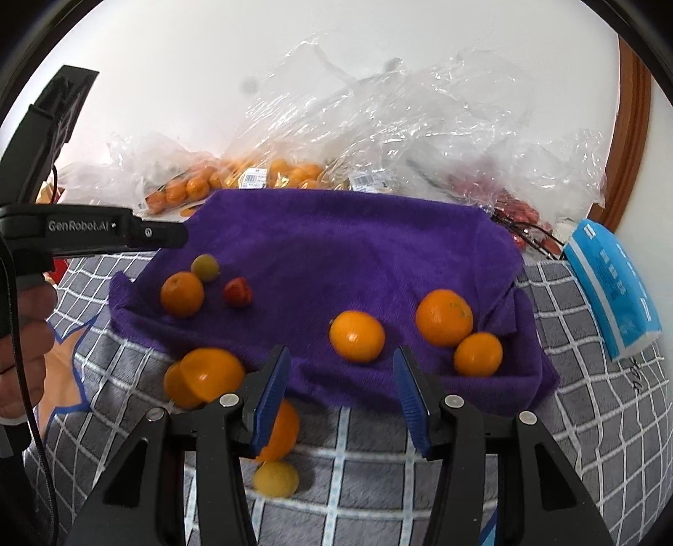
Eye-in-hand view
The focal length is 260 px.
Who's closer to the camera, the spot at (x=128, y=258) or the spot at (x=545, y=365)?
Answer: spot at (x=545, y=365)
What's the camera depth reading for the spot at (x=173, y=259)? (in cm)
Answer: 22.1
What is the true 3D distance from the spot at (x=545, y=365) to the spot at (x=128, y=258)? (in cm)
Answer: 47.0
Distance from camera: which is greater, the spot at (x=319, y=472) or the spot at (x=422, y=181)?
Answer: spot at (x=422, y=181)
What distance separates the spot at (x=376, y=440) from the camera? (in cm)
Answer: 13.6
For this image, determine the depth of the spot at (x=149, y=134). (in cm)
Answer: 25.2
